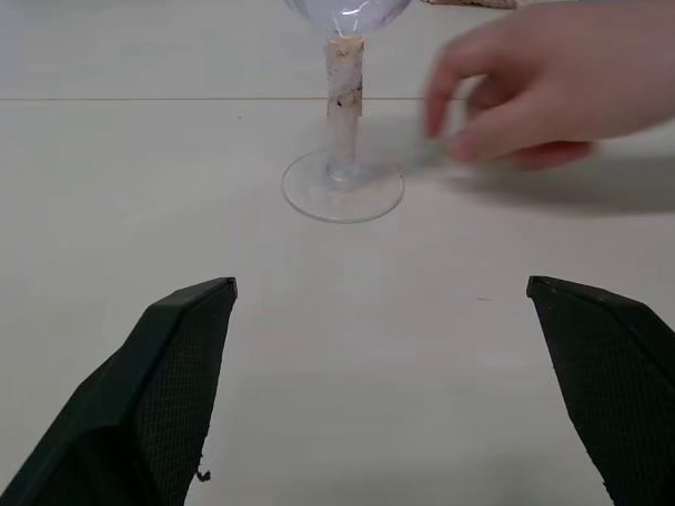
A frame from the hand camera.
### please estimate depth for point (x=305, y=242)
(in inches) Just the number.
8.8

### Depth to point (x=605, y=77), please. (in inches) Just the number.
7.3

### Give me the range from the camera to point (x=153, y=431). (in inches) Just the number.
2.4

